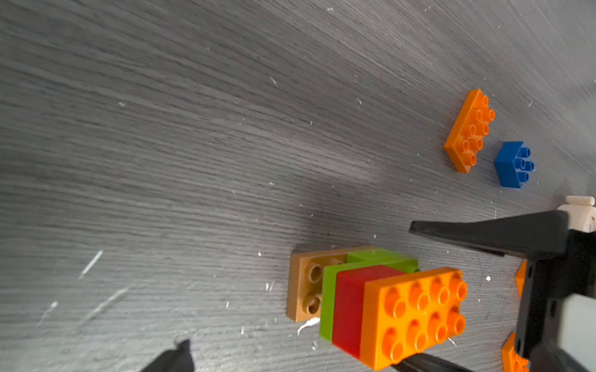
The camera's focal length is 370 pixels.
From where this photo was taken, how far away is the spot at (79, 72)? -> Somewhere near 0.147 metres.
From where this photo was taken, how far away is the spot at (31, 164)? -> Somewhere near 0.141 metres.
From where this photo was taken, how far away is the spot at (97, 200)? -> Somewhere near 0.153 metres.
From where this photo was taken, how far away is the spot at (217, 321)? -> Somewhere near 0.183 metres.
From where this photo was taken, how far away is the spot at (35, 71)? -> Somewhere near 0.140 metres.
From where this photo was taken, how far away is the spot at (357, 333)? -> Somewhere near 0.157 metres.
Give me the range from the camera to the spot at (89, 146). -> 0.150 metres from the camera.
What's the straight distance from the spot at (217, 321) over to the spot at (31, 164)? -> approx 0.096 metres
